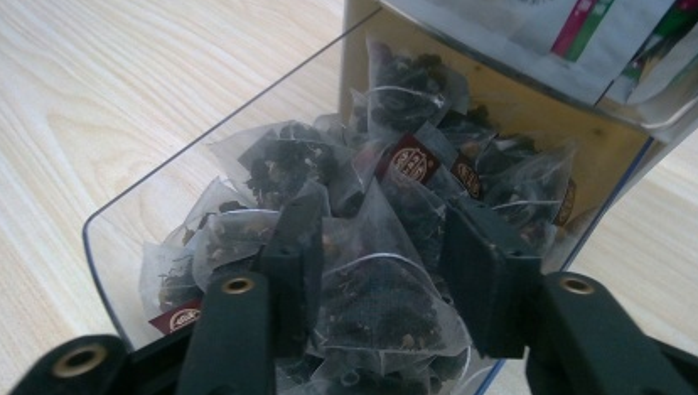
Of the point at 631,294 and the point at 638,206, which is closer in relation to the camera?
the point at 631,294

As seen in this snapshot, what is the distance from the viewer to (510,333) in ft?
0.240

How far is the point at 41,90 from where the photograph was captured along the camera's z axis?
0.797 feet

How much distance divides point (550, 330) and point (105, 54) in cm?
32.8

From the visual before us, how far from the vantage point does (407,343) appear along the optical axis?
0.105 m

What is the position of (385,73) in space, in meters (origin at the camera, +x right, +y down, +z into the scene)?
(0.015, -0.051, 0.151)

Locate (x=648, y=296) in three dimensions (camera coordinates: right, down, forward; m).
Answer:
(0.155, 0.051, 0.187)

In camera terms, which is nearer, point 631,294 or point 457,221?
point 457,221

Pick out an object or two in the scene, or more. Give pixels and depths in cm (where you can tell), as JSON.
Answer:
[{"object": "pyramid tea bag", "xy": [376, 303], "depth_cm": 10.7}, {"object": "clear tray", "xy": [127, 215]}]

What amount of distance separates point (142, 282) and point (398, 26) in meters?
0.135

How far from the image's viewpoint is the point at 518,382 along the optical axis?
0.514 ft

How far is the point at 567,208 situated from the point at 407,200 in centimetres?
6.6

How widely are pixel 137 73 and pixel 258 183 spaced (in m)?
0.191

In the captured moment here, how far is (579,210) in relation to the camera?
0.144m

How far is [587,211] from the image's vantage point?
13.7 centimetres

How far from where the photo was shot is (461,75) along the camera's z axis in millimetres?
150

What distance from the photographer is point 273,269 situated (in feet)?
0.233

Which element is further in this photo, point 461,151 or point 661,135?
point 461,151
